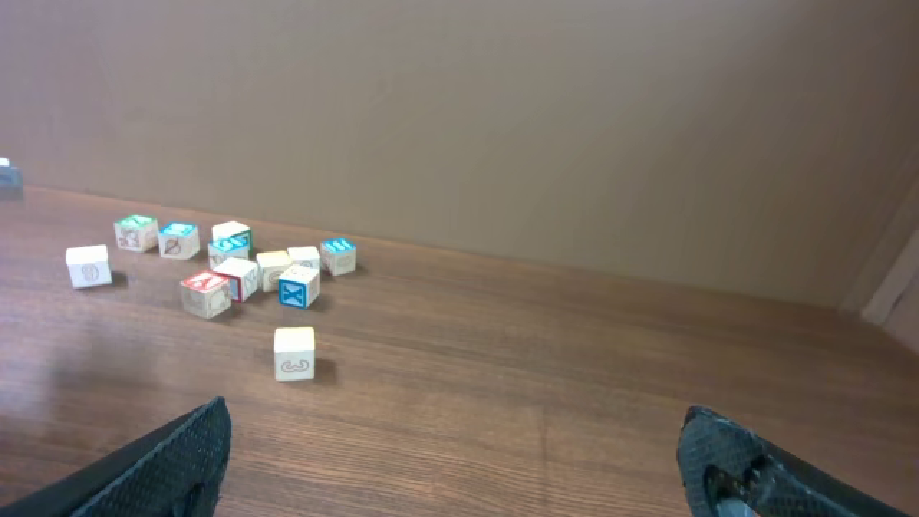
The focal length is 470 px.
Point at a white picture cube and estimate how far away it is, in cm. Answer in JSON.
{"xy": [88, 259], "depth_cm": 43.5}
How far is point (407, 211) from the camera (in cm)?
62.8
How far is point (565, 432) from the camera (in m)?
0.359
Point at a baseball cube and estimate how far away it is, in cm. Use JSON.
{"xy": [237, 270], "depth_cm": 45.0}
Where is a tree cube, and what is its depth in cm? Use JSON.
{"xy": [206, 287], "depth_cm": 41.9}
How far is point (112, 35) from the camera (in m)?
0.557
